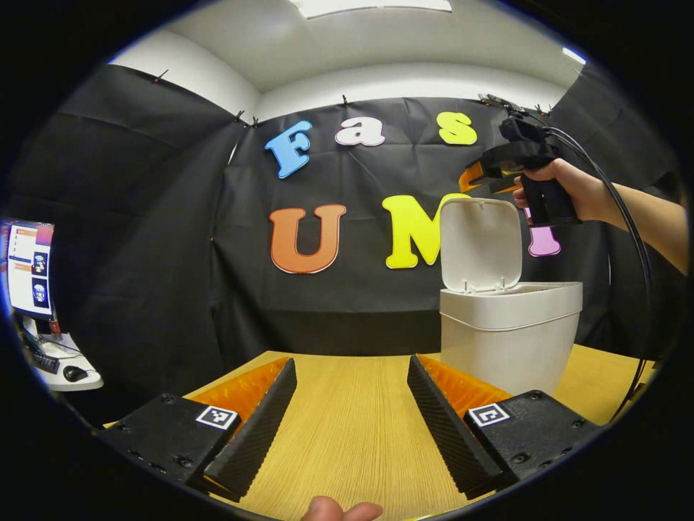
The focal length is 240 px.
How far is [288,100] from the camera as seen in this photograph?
1099mm

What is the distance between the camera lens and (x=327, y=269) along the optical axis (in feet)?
2.633

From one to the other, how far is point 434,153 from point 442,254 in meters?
0.683

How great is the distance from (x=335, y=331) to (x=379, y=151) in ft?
2.644

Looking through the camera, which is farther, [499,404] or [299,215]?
[299,215]

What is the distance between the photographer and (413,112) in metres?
0.845

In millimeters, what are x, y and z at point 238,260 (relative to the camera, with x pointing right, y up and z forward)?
(-423, 0, 828)

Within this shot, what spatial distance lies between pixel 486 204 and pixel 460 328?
26.8cm

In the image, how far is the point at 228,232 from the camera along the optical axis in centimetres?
84.7

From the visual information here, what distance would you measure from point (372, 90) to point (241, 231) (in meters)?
1.097

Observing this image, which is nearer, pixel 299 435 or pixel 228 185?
pixel 299 435

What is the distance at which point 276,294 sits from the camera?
807 mm

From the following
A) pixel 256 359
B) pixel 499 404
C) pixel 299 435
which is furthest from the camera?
pixel 256 359

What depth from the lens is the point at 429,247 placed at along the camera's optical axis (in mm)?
758

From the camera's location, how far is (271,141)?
3.034 ft

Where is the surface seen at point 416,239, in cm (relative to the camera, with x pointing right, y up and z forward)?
(23.8, 8.2, 77.0)

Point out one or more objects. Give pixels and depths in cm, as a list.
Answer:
- white garbage bin [510, 340]: 19.2 cm
- wooden table [358, 428]: 29.4 cm

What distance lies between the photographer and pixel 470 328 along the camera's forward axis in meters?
0.239
